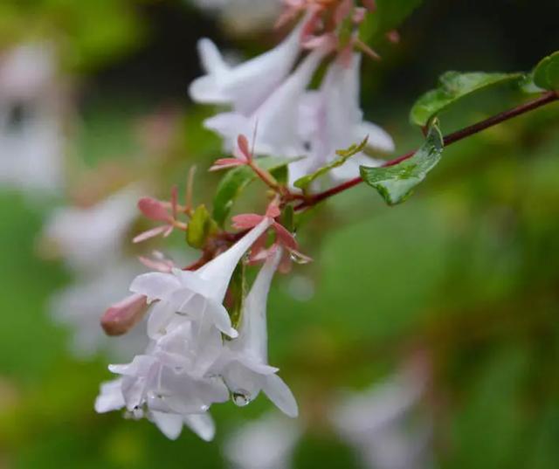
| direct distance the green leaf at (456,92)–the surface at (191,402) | 2.1 in |
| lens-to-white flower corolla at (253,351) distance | 7.0 in |
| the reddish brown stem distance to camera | 7.1 in |
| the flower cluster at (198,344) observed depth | 6.8 in |
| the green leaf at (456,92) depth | 7.5 in |
